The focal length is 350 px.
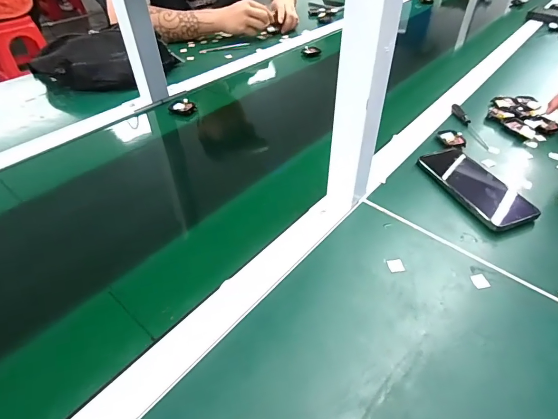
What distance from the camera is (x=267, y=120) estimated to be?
4.367ft

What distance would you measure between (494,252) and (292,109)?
1.030m

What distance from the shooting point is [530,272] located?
0.393 metres

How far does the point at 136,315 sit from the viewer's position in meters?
0.367

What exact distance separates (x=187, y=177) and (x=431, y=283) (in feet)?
2.034

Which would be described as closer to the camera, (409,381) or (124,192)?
(409,381)

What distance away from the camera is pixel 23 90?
1.070 metres

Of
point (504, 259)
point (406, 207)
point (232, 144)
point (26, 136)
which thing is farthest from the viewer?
point (232, 144)

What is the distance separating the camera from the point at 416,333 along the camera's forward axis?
13.45 inches

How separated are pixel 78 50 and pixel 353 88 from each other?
702 millimetres

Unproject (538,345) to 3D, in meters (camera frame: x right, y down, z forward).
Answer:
(0.246, 0.128, 0.324)

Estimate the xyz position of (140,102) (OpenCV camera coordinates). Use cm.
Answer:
(-26.2, -20.5, 68.0)

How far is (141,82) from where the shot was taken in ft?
2.210

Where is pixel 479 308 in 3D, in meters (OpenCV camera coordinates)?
(0.208, 0.102, 0.357)

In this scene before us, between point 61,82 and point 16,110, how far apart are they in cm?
44.4

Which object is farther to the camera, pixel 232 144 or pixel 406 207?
pixel 232 144

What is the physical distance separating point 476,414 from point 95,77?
810 millimetres

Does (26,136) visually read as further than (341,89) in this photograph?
Yes

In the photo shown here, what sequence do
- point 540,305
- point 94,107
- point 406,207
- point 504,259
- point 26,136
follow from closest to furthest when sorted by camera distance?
point 540,305
point 504,259
point 406,207
point 26,136
point 94,107

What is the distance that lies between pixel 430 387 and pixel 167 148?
0.647m

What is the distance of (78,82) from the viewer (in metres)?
0.728

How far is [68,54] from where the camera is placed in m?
0.773

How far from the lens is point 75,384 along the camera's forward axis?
0.330m
